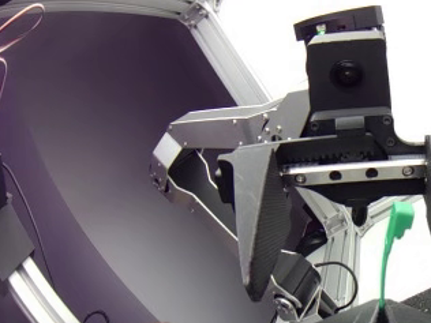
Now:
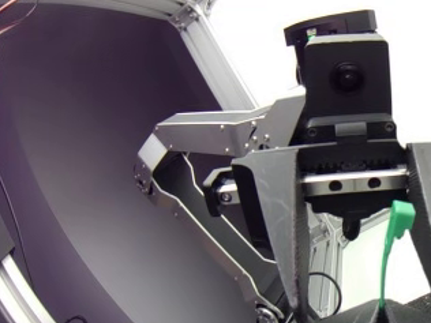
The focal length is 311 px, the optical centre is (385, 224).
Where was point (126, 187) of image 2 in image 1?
[143, 186]
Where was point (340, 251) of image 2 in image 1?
[358, 240]
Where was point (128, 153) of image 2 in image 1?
[144, 152]
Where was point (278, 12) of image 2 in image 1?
[287, 9]
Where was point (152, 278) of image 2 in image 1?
[172, 271]
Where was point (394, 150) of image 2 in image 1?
[392, 142]
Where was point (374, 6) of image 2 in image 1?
out of view
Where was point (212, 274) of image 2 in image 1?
[232, 265]
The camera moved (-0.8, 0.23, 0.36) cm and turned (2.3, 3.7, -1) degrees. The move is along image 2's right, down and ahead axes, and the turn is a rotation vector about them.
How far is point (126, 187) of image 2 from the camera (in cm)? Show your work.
Same point in image 1: (143, 186)
Lens distortion: too large to triangulate
Depth ≈ 119.6 cm
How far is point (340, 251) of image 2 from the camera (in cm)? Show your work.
Same point in image 1: (358, 240)
Lens distortion: small
With the camera's turn undone = (358, 240) rotated by (-2.3, -3.7, 1) degrees = (337, 252)
Parallax in x = 337 - 340 = -3 px, too small to triangulate
Depth ≈ 76.1 cm
